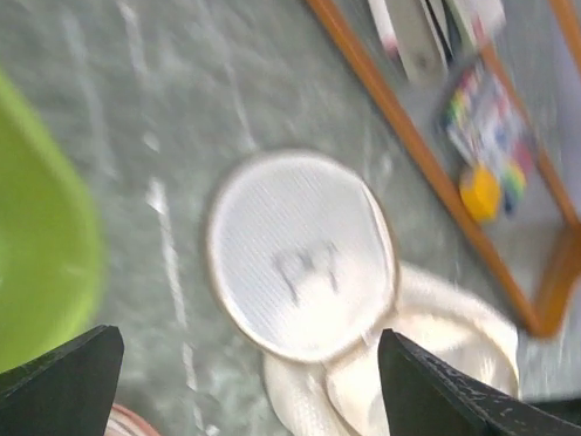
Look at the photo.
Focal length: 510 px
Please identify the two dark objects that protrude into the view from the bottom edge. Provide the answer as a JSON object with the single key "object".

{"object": "gripper fingers"}

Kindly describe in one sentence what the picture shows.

A blurred view from above shows a round white object beside cream-coloured material on a streaked grey surface, with a bright green curved object on the left, a wooden-edged holder containing small items at the upper right, and two dark gripper fingers at the bottom.

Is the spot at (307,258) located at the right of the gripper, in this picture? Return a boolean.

true

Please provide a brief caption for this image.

Round white object on a grey surface

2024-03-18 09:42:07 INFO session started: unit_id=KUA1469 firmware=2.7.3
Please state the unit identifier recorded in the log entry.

KUA1469

